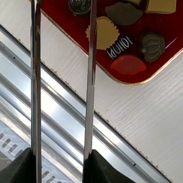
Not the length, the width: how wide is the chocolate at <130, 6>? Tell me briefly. Maybe 25 mm.
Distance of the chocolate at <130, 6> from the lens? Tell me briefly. Roughly 217 mm from the viewpoint.
